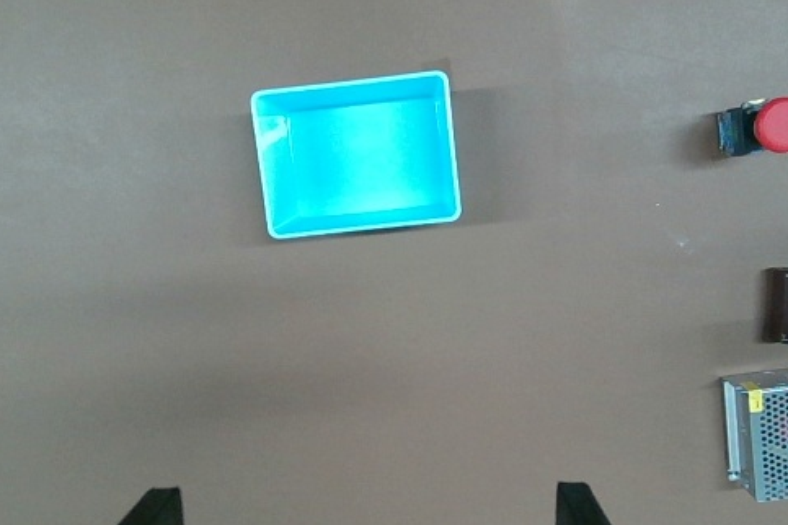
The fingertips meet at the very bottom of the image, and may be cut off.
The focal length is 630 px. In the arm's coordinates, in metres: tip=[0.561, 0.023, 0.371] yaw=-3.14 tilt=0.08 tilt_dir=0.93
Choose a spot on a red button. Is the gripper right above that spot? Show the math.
Red button: at (783, 119)
Going straight down, the gripper lands at: (422, 266)
Gap right in the image: about 0.259 m
Gap up in the image: about 0.115 m
Image right, in the arm's axes = (cos(yaw), sin(yaw)) = (cos(-3.14), sin(-3.14)) = (-1.000, -0.002)
Image up, in the arm's axes = (-sin(yaw), cos(yaw)) = (0.002, -1.000)
Move = gap right * image right + gap up * image up = 0.259 * (-1.000, -0.002) + 0.115 * (0.002, -1.000) = (-0.259, -0.116) m
Target = tip + move = (0.561, 0.023) + (-0.259, -0.116) = (0.302, -0.093) m
Length of the move = sqrt((-0.259)^2 + (-0.116)^2) = 0.284 m
Lined up (within 0.02 m)? 0.284 >= 0.02, so no
